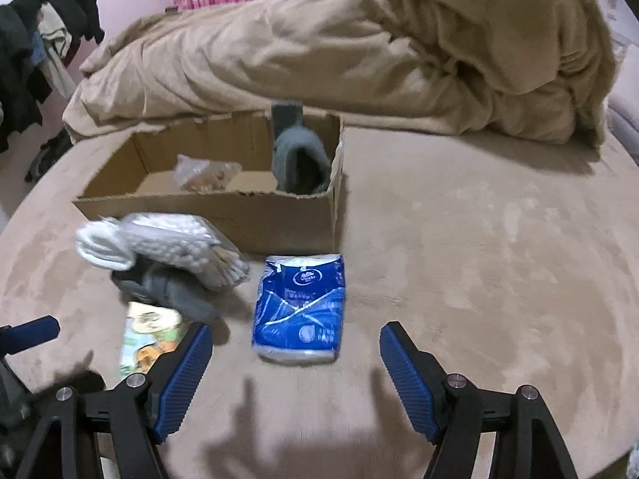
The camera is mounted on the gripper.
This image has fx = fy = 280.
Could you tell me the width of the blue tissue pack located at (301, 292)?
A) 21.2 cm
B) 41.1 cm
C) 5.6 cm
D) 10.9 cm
C

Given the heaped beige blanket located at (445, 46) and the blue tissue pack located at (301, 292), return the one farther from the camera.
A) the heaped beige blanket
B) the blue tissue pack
A

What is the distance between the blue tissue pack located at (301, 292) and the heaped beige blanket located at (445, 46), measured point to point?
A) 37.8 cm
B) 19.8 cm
A

